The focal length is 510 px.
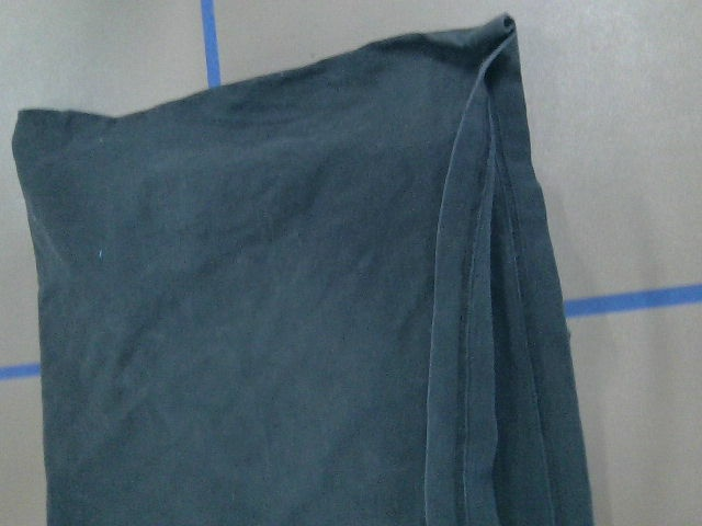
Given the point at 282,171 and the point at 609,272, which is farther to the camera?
the point at 282,171

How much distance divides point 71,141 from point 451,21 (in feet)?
0.890

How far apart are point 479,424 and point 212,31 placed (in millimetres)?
311

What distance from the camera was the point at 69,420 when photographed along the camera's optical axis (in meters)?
0.348

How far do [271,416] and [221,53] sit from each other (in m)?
0.247

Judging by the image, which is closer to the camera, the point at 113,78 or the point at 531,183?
the point at 531,183

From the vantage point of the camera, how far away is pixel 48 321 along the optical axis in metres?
0.348

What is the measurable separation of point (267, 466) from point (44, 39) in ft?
1.203

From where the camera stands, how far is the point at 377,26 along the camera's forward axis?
1.051 ft

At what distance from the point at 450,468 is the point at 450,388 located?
0.043 metres

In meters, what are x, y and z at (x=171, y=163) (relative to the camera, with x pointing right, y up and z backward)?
(-0.121, 0.065, -0.340)

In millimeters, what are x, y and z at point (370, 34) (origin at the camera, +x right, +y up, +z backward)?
(11, 144, -322)

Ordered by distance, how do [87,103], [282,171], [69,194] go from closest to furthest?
[282,171]
[69,194]
[87,103]

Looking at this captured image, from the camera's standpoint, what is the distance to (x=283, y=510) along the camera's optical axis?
301 mm

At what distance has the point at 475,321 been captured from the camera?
0.890 ft

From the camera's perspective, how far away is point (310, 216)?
1.006 feet

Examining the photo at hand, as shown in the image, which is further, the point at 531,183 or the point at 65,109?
the point at 65,109

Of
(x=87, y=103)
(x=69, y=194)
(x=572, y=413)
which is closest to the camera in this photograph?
(x=572, y=413)

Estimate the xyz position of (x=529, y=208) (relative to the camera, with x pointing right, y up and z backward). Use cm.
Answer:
(9.3, 2.8, -26.7)

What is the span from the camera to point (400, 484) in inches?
11.10

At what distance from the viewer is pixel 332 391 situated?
29.7cm

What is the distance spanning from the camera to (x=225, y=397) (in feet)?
1.038

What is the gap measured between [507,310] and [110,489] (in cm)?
28.1
